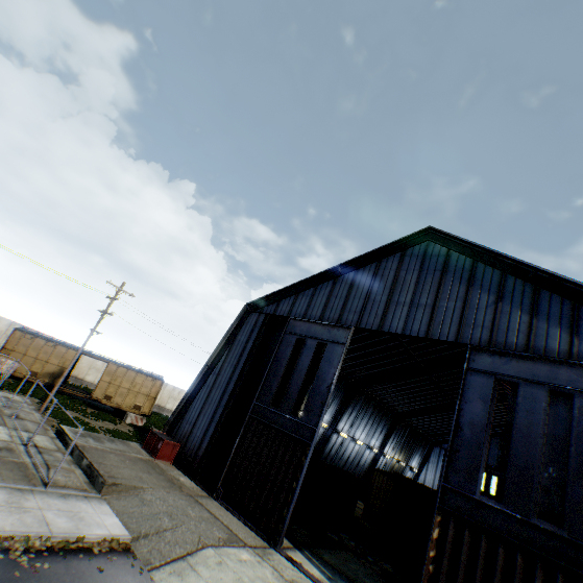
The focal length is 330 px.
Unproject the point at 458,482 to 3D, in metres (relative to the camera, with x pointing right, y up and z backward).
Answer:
(5.95, -6.82, -12.22)

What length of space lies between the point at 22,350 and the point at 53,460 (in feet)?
56.8

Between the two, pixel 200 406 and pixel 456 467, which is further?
pixel 200 406

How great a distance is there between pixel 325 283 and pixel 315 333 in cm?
352

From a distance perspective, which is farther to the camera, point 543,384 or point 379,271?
point 379,271

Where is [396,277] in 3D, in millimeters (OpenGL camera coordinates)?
(5723, 732, -18301)

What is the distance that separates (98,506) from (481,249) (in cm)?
1947

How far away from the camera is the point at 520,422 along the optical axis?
1207 centimetres

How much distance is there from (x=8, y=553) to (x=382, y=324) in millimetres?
15597

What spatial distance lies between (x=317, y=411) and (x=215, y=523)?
21.1 ft

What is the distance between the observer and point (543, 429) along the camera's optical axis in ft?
38.2

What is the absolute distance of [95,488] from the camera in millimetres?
13709

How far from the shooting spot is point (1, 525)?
904cm

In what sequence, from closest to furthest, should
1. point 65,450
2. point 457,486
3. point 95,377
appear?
point 457,486 → point 65,450 → point 95,377

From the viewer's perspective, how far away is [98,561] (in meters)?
9.73

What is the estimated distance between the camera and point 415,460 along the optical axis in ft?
173

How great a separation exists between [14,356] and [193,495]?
21.1 meters

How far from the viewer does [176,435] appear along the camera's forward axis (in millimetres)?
21708

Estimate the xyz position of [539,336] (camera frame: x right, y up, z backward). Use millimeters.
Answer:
(9631, -1746, -13220)

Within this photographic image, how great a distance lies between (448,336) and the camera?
15.2 m

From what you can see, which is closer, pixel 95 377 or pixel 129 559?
pixel 129 559

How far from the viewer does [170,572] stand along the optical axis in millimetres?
10493

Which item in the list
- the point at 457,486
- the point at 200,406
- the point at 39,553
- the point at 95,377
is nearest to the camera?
the point at 39,553
